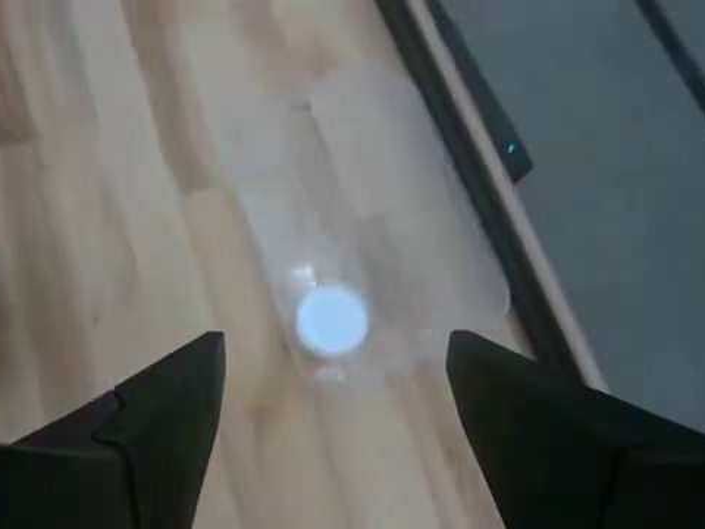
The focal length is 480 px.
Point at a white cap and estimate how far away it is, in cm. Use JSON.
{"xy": [331, 307], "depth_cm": 30.2}
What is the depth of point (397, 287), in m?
0.377
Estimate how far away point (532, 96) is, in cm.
143.7
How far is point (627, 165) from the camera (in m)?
1.388
